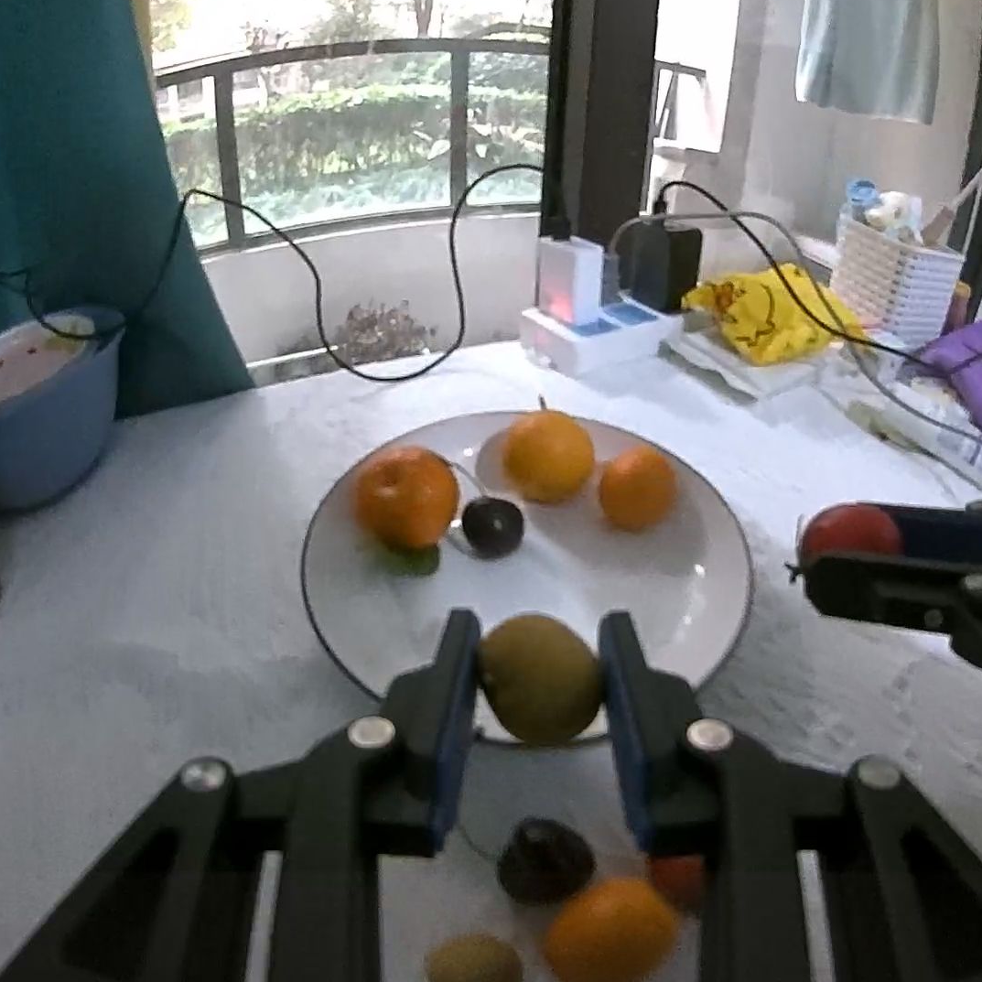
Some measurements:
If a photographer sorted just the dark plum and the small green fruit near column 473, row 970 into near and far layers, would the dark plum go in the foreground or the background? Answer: the background
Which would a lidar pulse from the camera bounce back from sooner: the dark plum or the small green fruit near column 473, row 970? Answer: the small green fruit
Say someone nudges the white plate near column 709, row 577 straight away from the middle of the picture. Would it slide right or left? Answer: right
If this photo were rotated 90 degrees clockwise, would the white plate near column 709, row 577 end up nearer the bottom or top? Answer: bottom
